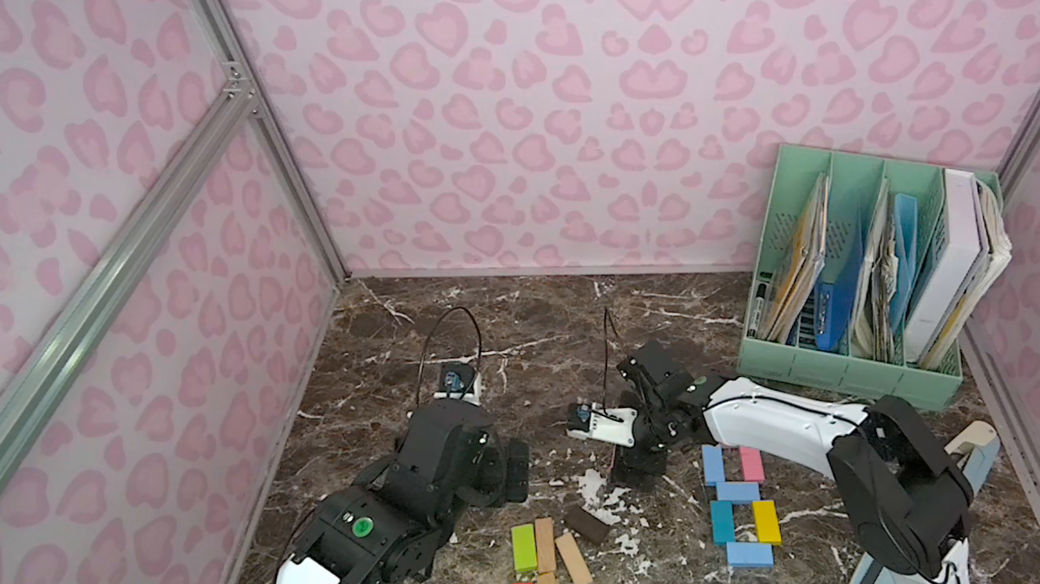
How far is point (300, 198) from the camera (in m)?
1.103
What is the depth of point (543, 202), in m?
1.161
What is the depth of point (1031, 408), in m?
1.081
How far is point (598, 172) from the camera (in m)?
1.114
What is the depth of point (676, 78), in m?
0.989
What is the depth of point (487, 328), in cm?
116.1
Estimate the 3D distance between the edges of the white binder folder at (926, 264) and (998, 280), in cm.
9.8
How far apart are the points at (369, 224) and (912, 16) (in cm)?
94.9
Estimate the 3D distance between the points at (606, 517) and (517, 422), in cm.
21.7
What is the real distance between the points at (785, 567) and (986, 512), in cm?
30.9
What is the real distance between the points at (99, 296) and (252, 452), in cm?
41.0
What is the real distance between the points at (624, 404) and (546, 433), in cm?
17.3
